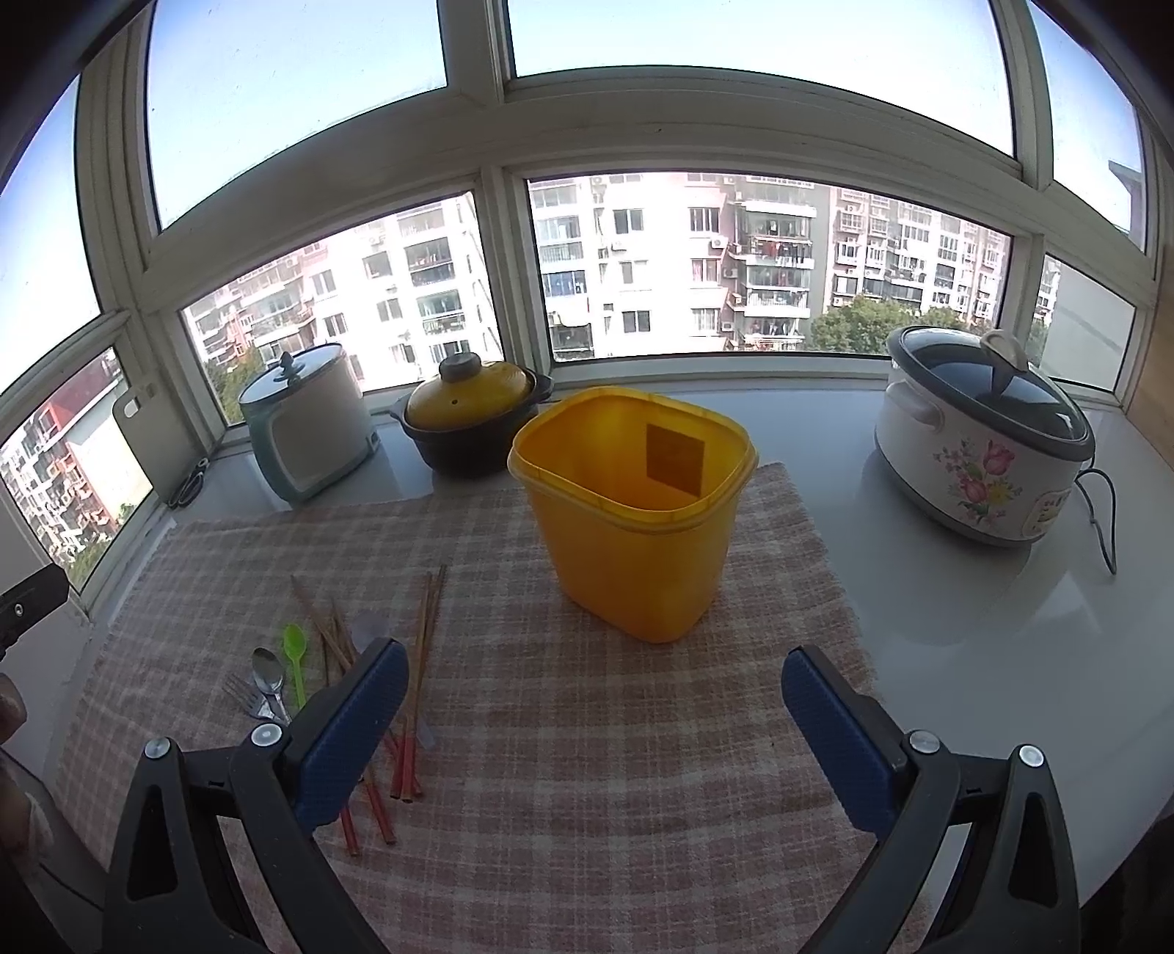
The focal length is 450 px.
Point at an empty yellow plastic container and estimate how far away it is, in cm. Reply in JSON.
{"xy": [632, 514], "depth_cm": 22.4}
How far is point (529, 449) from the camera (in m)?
0.300
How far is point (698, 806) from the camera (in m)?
0.227
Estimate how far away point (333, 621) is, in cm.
35.9
